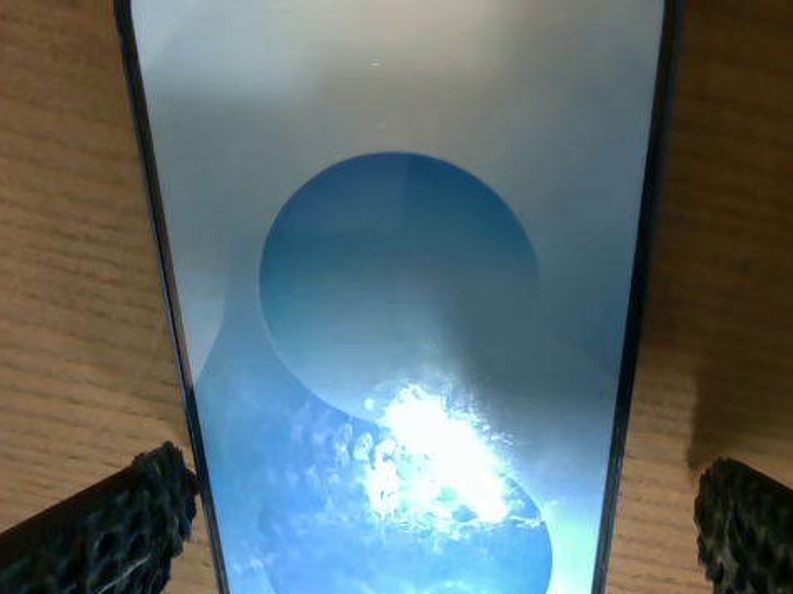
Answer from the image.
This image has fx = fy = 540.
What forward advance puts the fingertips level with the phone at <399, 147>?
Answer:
Around 0.009 meters
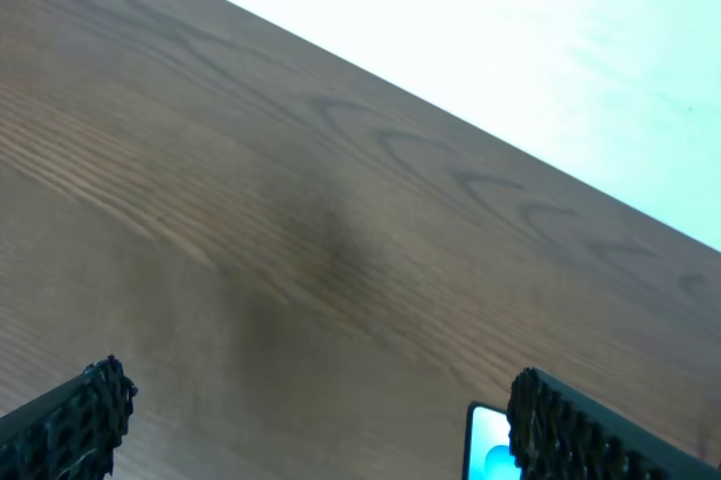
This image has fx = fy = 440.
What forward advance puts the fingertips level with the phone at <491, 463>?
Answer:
Around 0.186 meters
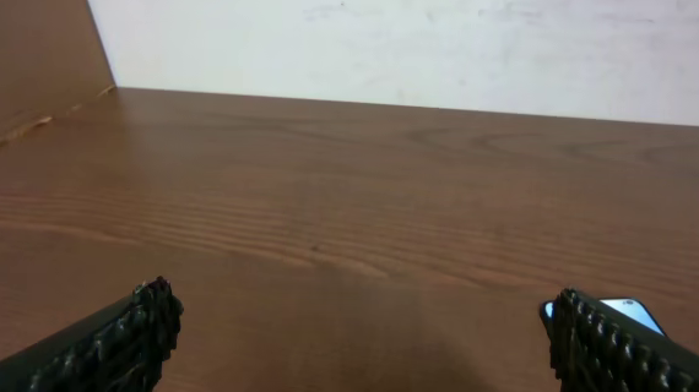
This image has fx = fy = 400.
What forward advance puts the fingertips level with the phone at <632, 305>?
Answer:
Around 0.145 meters
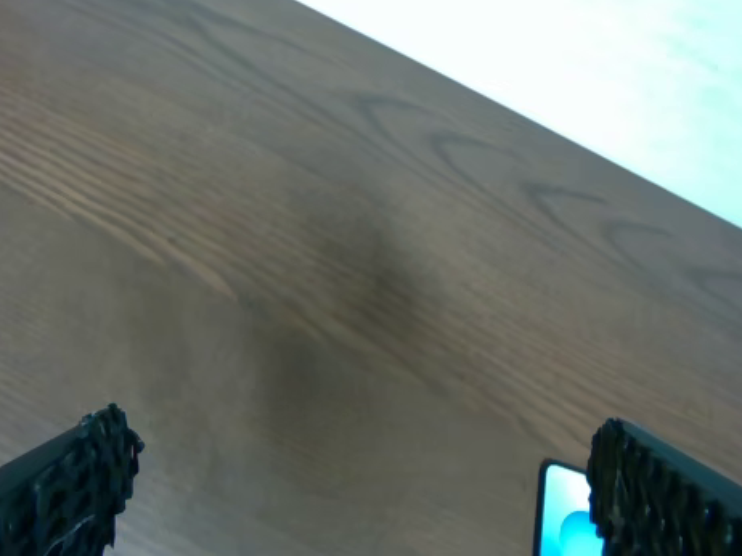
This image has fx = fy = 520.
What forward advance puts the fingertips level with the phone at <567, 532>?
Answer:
Around 0.186 meters
